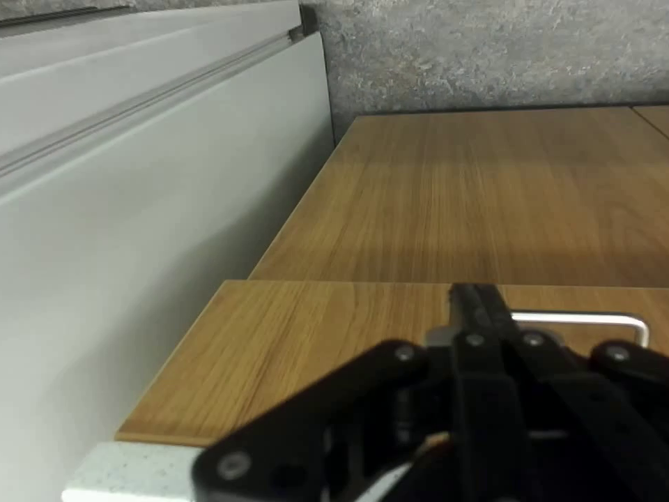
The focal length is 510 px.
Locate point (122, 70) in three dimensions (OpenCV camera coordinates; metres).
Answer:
(-0.158, -0.136, 0.400)

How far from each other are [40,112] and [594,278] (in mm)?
397

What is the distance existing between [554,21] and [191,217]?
71.3cm

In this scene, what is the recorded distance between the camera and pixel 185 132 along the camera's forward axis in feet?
1.587

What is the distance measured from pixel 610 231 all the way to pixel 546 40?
1.829ft

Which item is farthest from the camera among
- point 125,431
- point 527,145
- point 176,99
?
point 527,145

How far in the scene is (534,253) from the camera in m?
0.423

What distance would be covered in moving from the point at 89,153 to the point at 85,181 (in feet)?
0.066

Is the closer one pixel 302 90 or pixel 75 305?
pixel 75 305

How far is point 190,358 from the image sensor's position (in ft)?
1.032

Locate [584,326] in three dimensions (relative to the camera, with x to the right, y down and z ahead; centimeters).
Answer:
(14.6, 4.4, 28.8)

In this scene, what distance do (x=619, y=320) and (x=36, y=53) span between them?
45.3 centimetres

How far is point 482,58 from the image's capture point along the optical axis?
894 mm

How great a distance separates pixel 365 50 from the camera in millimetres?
934

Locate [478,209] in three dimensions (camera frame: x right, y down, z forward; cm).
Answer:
(14.6, -4.2, 50.9)

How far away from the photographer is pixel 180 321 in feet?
1.570

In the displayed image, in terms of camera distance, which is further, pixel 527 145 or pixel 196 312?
pixel 527 145

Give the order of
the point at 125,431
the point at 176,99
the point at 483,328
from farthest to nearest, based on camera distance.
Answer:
the point at 176,99 > the point at 125,431 > the point at 483,328

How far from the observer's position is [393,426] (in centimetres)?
12.3

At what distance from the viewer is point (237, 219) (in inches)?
23.06

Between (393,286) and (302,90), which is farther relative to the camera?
(302,90)

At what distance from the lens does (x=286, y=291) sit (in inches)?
14.43

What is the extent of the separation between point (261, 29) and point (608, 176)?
0.460 metres
